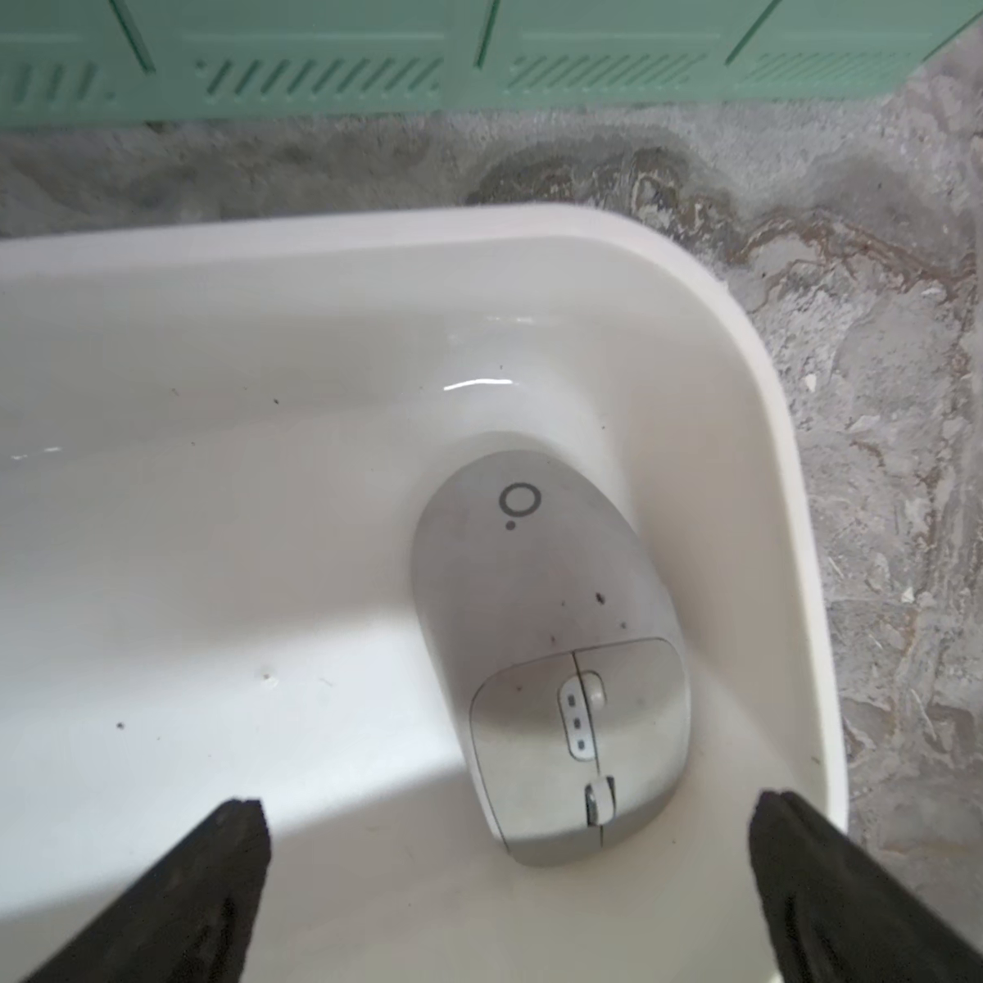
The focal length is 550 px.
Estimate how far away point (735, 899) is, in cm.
12.8
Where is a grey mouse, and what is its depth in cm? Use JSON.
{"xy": [554, 648], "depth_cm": 12.8}
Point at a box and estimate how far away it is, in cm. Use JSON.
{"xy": [783, 443], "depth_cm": 11.0}
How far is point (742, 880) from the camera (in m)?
0.129
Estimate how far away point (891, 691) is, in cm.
20.6
